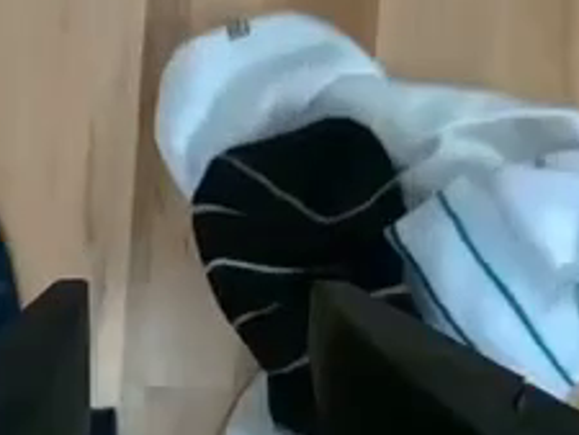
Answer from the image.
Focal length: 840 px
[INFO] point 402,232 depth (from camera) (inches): 12.1
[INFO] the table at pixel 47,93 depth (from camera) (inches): 12.3
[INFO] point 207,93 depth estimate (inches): 11.9
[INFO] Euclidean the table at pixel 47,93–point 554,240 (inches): 7.4
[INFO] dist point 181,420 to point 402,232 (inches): 4.4
